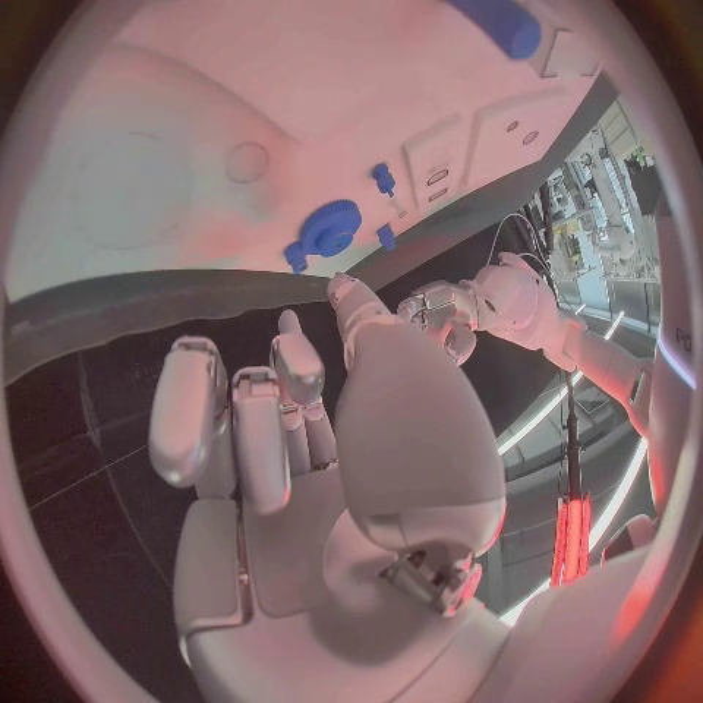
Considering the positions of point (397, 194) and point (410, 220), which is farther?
point (410, 220)

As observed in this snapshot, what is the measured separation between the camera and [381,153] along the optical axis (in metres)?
0.112

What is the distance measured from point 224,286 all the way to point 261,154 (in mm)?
140

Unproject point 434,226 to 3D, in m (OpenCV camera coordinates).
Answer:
(0.158, -0.176, 0.301)

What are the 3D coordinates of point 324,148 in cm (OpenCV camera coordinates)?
(-1.2, -9.4, 9.2)

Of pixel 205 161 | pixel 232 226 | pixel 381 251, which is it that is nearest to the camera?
pixel 205 161

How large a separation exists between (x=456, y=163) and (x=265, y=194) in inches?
6.66

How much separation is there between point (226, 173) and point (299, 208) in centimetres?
6.6

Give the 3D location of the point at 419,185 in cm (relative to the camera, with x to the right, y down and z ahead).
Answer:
(7.1, -12.6, 15.5)

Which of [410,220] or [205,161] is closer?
[205,161]

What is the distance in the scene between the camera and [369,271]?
41.5 centimetres

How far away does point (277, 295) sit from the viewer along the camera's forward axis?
296 mm

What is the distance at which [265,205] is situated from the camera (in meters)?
0.113

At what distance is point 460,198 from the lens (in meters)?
0.221

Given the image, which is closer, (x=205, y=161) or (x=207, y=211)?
(x=205, y=161)

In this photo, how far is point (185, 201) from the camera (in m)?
0.072

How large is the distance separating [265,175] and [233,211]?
0.029 m

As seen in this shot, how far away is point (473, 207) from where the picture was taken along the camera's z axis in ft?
0.888

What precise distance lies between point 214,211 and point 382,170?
4.75 inches

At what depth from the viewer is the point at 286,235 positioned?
15.7cm

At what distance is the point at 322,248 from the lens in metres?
0.171

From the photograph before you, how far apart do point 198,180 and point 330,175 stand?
84 mm

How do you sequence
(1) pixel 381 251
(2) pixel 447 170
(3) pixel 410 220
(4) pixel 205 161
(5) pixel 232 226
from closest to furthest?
(4) pixel 205 161 → (5) pixel 232 226 → (2) pixel 447 170 → (3) pixel 410 220 → (1) pixel 381 251
